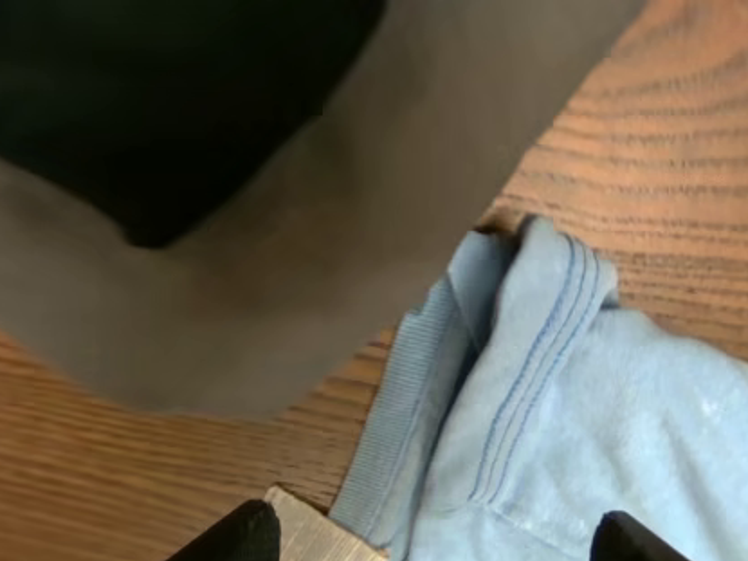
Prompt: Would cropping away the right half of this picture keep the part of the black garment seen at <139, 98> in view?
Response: yes

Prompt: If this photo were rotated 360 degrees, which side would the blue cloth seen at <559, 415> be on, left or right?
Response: right

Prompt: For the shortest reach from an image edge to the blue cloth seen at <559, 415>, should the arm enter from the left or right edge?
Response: right

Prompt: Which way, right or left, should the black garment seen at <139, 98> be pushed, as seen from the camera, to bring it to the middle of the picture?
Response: right

